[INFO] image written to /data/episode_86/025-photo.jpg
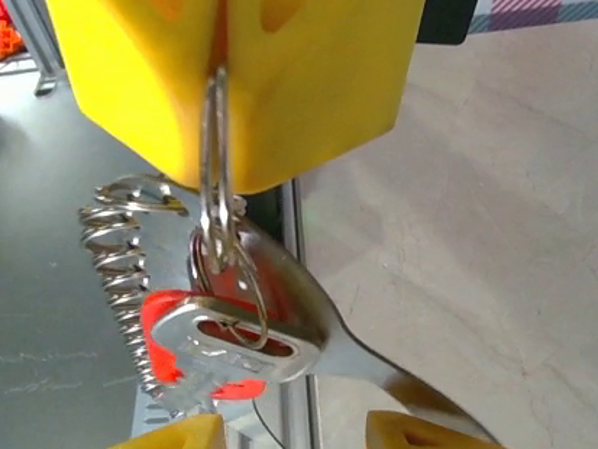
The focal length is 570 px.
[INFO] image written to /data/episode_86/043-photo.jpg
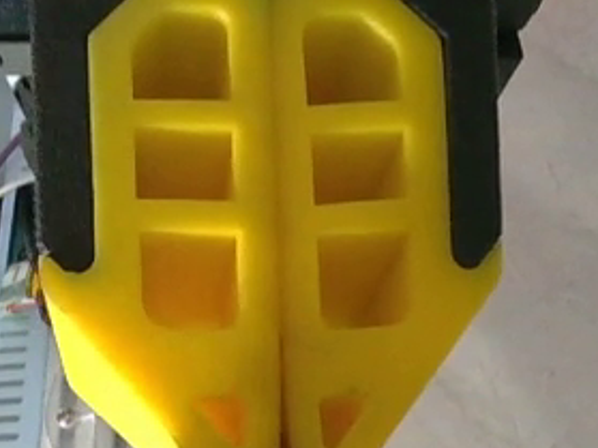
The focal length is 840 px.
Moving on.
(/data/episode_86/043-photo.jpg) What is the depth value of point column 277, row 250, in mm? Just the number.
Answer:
90
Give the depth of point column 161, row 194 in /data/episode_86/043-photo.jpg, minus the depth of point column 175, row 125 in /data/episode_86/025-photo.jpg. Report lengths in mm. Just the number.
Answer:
33
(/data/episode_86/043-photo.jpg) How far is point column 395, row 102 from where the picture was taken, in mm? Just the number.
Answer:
94
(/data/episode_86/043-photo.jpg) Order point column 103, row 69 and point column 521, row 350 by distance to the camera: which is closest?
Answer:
point column 103, row 69
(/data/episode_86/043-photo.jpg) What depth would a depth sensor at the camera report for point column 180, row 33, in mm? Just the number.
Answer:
92
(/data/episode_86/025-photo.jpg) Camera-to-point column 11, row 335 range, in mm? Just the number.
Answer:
472
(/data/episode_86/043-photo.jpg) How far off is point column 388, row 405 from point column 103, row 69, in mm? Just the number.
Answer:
47
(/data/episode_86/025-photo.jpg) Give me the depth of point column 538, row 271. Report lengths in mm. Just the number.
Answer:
464
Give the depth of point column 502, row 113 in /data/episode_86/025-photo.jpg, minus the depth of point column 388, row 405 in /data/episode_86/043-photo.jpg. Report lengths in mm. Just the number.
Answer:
498
